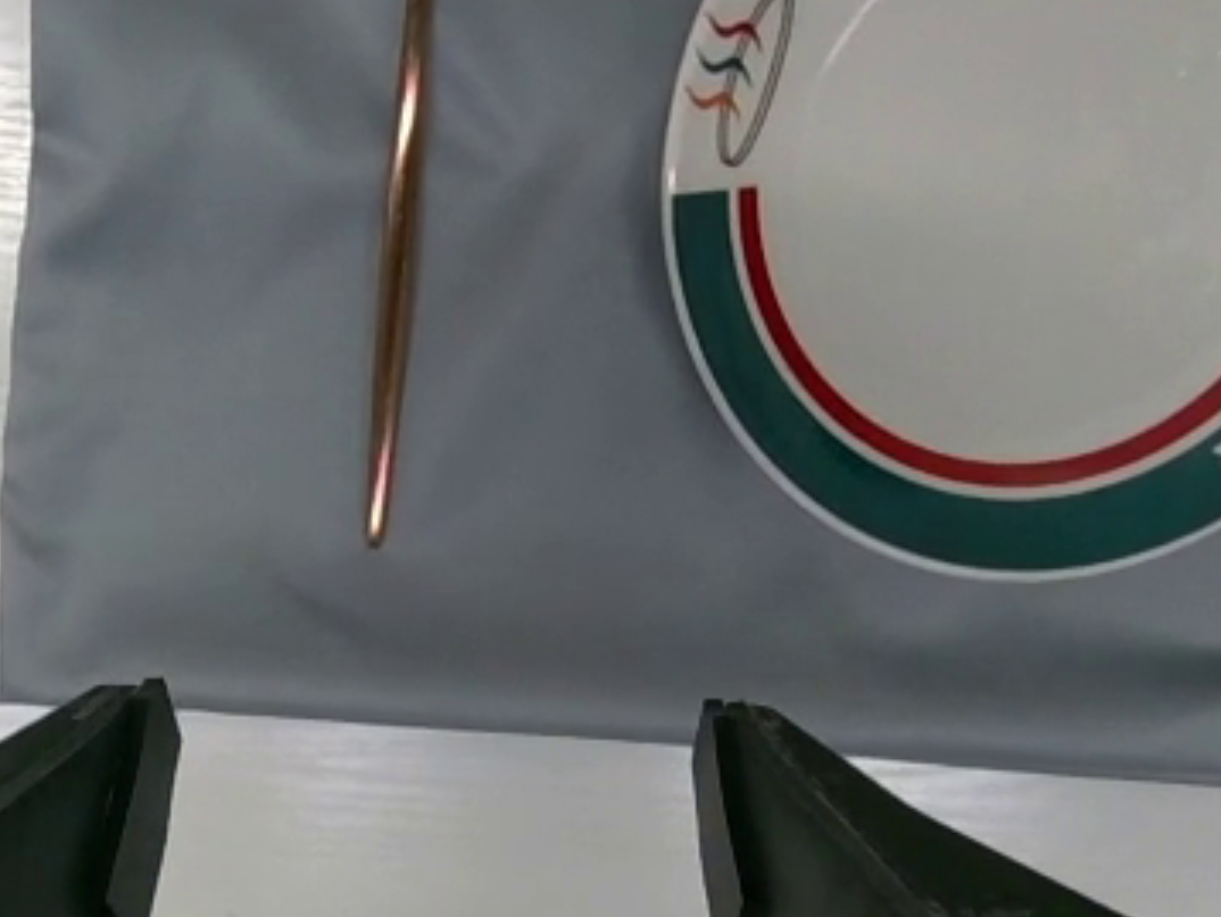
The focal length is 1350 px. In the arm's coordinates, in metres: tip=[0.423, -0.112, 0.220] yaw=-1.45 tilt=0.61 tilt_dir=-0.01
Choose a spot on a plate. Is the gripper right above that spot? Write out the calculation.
Plate: at (990, 523)
Where the gripper would land: (389, 423)
Gap right in the image ≈ 0.156 m
Gap up in the image ≈ -0.024 m
Image right, in the arm's axes = (cos(yaw), sin(yaw)) = (cos(-1.45), sin(-1.45)) = (0.121, -0.993)
Image up, in the arm's axes = (-sin(yaw), cos(yaw)) = (0.993, 0.121)
Move = gap right · image right + gap up · image up = 0.156 · (0.121, -0.993) + (-0.024) · (0.993, 0.121) = (-0.005, -0.158) m
Goal = tip + move = (0.423, -0.112) + (-0.005, -0.158) = (0.418, -0.270) m
Length of the move = √((-0.005)² + (-0.158)²) = 0.158 m
Lined up (within 0.02 m)? 0.158 ≥ 0.02, so no
